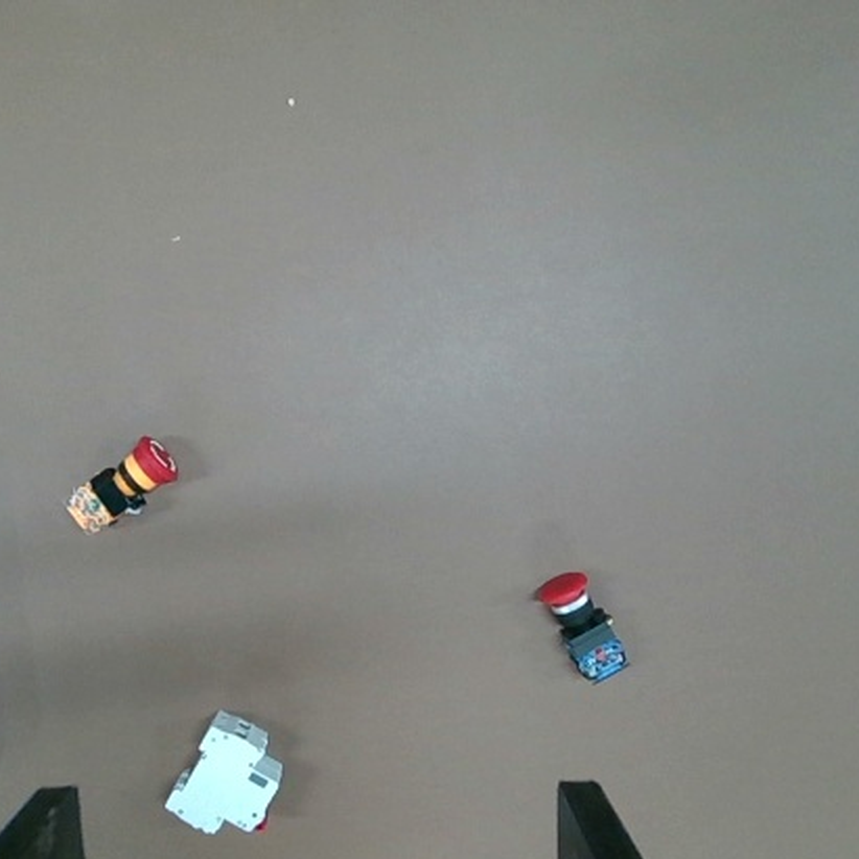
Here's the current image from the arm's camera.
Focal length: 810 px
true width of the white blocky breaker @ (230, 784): 60mm.
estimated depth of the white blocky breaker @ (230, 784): 596mm.
